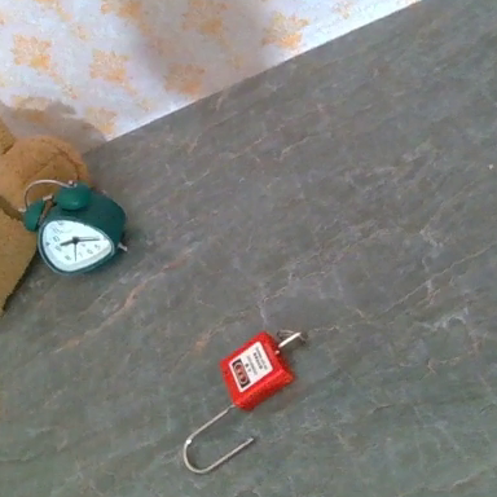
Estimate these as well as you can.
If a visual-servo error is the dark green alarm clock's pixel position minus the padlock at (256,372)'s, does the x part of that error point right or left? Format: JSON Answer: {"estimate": "left"}
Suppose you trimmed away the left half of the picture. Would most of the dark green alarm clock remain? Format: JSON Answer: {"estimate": "no"}
